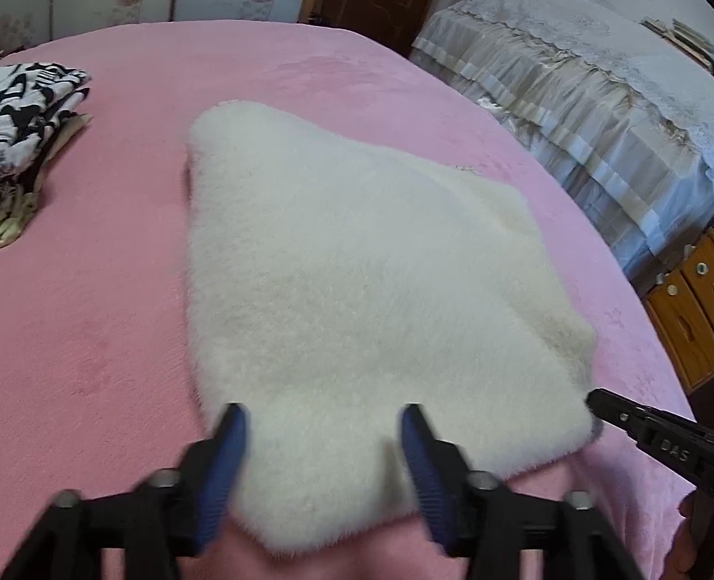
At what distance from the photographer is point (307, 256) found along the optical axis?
0.512 feet

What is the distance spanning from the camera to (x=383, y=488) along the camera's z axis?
116 mm

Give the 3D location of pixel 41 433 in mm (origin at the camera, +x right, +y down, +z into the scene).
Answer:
(-146, 64, 102)

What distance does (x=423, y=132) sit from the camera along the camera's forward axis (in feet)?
1.535

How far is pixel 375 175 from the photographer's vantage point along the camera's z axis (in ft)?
0.753

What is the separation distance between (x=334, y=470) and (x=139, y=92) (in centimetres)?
52.8

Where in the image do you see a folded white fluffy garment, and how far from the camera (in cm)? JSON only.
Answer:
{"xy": [355, 280], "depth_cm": 15.6}

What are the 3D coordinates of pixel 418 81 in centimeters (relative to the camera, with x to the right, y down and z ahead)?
(15.3, -48.6, 70.3)

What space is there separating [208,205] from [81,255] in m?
0.096

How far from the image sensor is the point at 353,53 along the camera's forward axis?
2.542 feet

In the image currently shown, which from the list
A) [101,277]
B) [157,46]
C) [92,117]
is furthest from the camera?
[157,46]

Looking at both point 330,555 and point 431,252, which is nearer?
point 330,555

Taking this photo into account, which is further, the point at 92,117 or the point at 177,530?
the point at 92,117

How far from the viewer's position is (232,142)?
0.638ft

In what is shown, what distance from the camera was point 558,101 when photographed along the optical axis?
91.1 cm

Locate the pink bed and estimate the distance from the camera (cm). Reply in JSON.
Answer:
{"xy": [37, 382], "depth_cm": 11.5}

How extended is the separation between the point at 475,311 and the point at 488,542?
0.460 feet

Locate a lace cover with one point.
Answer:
[605,93]

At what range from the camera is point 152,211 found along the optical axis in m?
0.213

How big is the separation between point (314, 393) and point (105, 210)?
203mm
